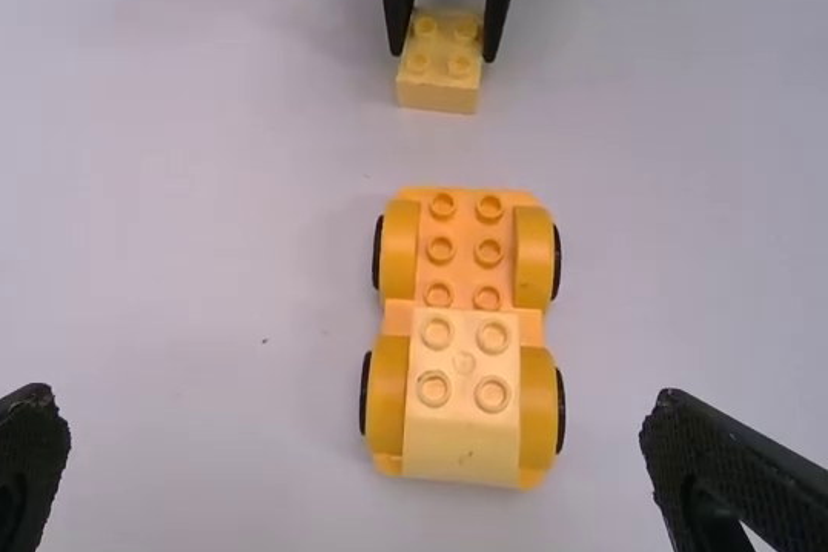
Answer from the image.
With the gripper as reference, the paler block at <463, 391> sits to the right.
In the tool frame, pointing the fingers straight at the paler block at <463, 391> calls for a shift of 31 mm right and 47 mm down.
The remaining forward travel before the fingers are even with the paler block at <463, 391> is 57 mm.
